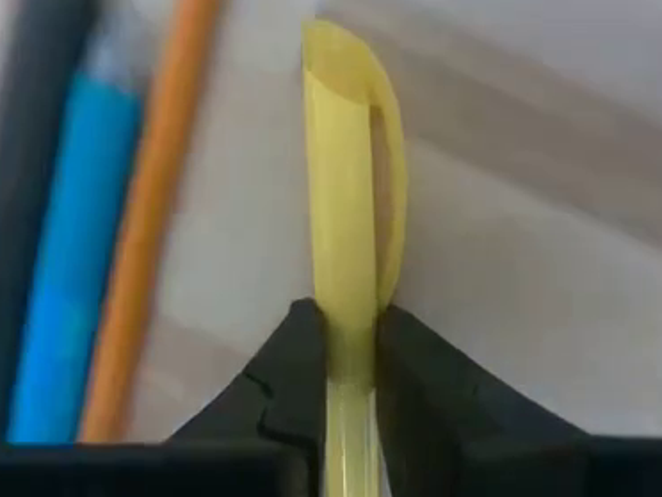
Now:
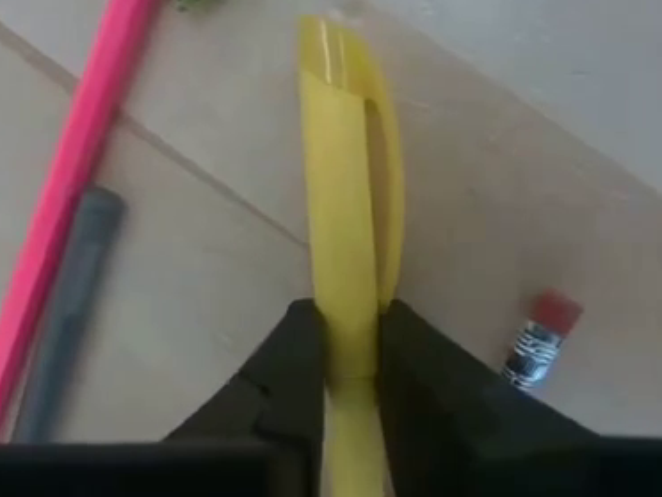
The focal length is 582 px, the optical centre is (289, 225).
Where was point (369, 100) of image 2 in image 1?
moved
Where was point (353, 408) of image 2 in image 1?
moved
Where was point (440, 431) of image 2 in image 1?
on the gripper
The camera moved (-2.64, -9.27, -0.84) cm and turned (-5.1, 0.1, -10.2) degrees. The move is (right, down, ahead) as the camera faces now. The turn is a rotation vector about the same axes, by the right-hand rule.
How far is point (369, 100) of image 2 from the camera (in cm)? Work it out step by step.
Match in image 1: it moved, so can't triangulate
Estimated depth ≈ 10.1 cm
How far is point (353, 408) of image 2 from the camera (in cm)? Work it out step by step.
Match in image 1: it moved, so can't triangulate
Estimated depth ≈ 10.1 cm
